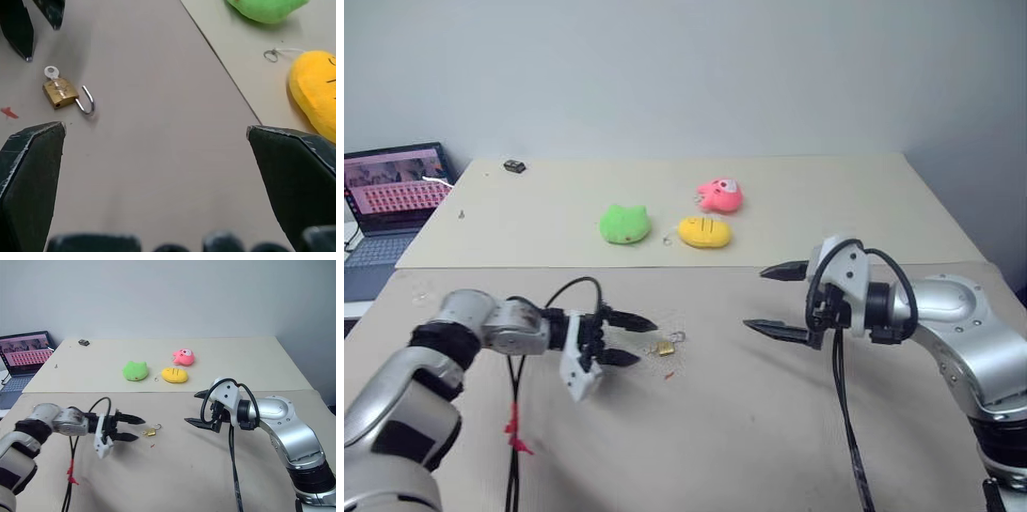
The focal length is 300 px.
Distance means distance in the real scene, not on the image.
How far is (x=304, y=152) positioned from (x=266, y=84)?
247 millimetres

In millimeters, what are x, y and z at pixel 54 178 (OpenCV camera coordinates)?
(-35, 16, 89)

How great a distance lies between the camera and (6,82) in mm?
230

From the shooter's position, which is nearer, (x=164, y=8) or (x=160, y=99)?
(x=160, y=99)

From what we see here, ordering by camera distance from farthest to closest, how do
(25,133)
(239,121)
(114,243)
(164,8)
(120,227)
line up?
(164,8) > (239,121) > (120,227) > (25,133) > (114,243)

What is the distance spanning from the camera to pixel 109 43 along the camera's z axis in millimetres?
285

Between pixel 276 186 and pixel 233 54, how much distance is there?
9.83 inches

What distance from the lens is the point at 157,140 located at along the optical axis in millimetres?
242

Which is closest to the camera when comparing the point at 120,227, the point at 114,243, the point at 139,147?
the point at 114,243

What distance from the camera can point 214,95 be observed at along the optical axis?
0.939ft

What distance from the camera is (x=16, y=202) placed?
60 millimetres

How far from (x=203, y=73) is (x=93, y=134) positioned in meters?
0.128

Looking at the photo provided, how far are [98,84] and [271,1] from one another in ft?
0.709

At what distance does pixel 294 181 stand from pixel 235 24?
0.986 feet

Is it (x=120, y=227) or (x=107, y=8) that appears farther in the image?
(x=107, y=8)

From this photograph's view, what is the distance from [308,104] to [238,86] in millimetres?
62

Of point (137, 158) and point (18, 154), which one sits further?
point (137, 158)

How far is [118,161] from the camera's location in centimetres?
22.3

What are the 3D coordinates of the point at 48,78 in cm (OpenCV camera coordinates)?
(-10.0, -4.0, 24.2)

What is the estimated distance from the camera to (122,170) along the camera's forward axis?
22.1cm

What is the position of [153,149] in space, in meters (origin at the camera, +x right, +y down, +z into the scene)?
(-0.012, 0.019, 0.237)

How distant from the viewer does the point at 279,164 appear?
0.090 metres

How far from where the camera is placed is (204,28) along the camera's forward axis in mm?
332
